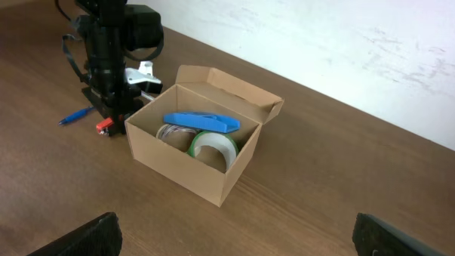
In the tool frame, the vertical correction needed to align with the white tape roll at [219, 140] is 12.9 cm down.
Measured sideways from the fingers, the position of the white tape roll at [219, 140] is 4.0 cm left.
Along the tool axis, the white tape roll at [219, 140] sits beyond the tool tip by 34.2 cm.
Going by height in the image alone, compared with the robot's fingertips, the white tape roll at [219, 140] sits higher.
